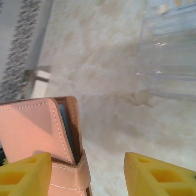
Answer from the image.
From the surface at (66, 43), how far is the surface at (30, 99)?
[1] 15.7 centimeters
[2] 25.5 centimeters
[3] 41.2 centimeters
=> 3
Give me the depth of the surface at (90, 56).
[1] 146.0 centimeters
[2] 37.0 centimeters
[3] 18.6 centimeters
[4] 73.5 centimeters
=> 2
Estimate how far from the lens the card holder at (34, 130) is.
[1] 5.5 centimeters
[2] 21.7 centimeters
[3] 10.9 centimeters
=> 3
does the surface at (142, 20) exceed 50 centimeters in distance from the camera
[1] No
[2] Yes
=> 1
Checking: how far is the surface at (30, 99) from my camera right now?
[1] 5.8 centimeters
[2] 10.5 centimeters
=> 2
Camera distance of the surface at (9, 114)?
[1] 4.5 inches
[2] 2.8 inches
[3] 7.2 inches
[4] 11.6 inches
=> 1
